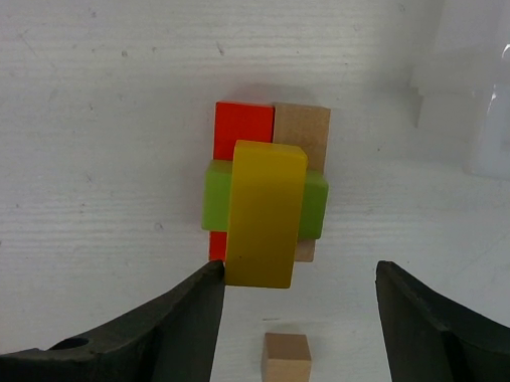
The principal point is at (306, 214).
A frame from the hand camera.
Starting at the gripper's fingertips, how far do you go along each camera axis (x right, y down, z forward) to get to the yellow bar? Answer in centimetres as x, y, z.
(-1.2, -1.8, -1.2)
